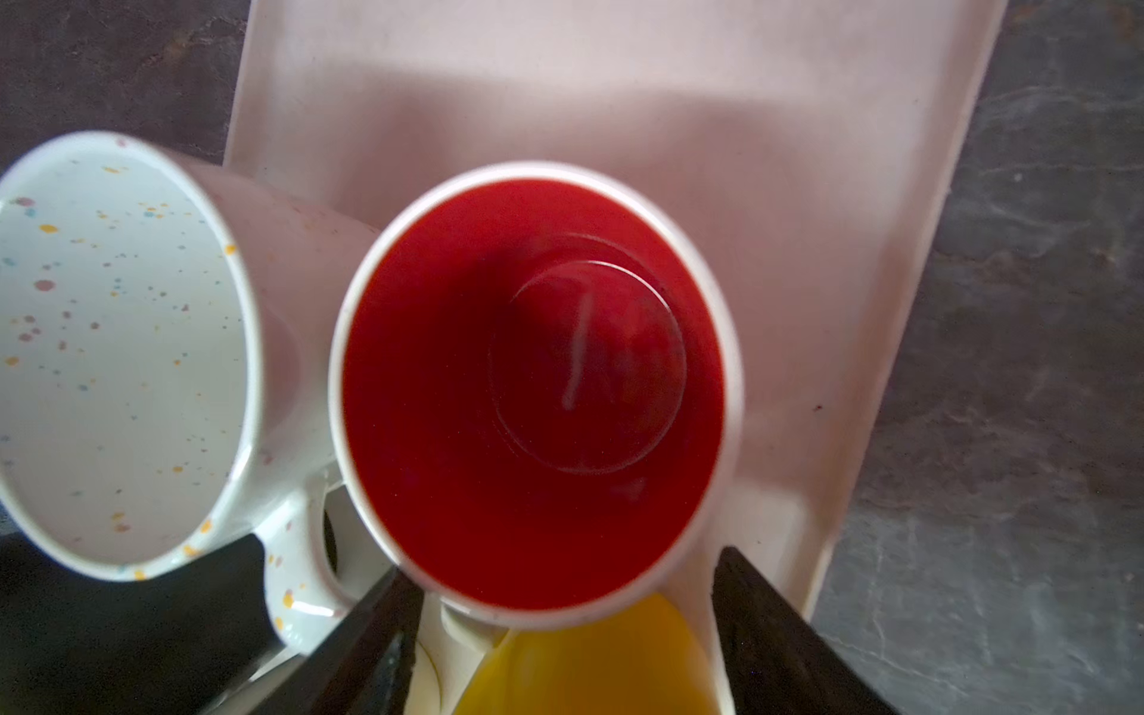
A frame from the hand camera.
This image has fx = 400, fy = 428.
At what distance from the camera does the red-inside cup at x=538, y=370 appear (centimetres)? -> It's 14.9 cm away.
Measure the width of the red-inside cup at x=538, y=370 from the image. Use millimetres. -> 79 mm
